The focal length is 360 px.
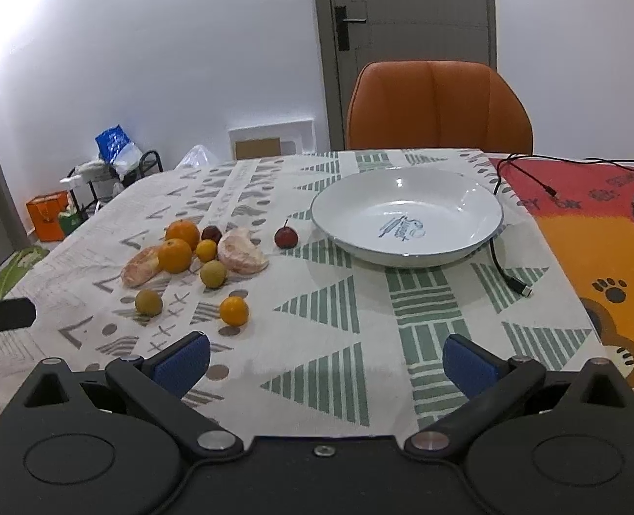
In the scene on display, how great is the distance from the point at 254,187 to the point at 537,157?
0.522m

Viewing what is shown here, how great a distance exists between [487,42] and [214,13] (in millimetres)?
1388

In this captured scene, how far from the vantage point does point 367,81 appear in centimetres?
78.7

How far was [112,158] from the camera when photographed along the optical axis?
1.758 meters

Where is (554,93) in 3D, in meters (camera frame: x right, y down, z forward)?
(0.867, -0.595, 1.022)

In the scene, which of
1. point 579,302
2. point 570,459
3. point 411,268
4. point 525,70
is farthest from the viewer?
point 525,70

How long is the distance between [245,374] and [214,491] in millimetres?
220

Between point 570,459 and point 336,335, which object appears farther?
point 336,335

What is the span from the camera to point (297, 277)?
0.351 meters

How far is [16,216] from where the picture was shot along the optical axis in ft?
6.796

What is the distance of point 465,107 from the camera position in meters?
0.809

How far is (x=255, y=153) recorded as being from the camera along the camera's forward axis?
1.846 metres

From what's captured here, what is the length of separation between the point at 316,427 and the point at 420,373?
82 mm

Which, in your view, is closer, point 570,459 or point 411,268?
point 570,459

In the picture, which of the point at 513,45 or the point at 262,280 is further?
the point at 513,45

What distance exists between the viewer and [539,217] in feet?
1.323

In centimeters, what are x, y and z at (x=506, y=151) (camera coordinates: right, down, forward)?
(47.0, -26.2, 79.0)

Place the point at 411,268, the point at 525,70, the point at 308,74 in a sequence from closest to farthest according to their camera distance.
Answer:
the point at 411,268 → the point at 525,70 → the point at 308,74

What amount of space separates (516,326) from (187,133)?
6.502 feet

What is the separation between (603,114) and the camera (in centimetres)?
75.7

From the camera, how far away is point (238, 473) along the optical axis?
4.9 centimetres

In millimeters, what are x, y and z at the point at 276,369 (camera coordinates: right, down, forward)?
(-29, 82, 257)

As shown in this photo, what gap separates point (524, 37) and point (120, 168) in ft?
6.872
